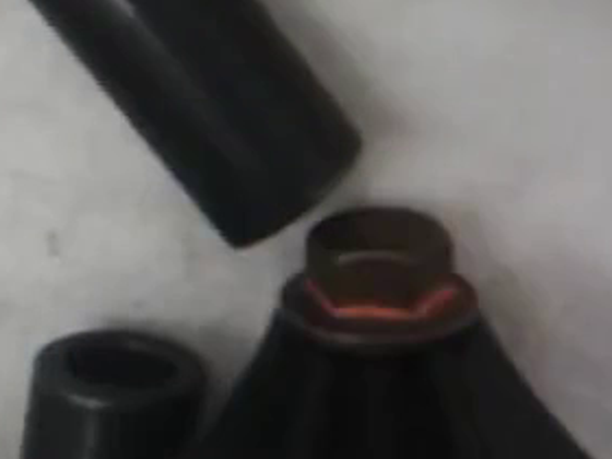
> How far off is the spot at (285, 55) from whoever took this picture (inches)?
4.3 inches
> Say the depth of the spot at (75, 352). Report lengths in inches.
4.8 inches
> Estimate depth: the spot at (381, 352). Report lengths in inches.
4.1 inches
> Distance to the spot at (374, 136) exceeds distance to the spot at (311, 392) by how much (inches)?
0.9 inches
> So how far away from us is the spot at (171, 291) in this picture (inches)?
4.9 inches
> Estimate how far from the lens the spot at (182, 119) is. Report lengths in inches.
4.1 inches
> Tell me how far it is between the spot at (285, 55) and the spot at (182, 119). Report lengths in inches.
0.5 inches
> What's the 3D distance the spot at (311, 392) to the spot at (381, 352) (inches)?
0.4 inches
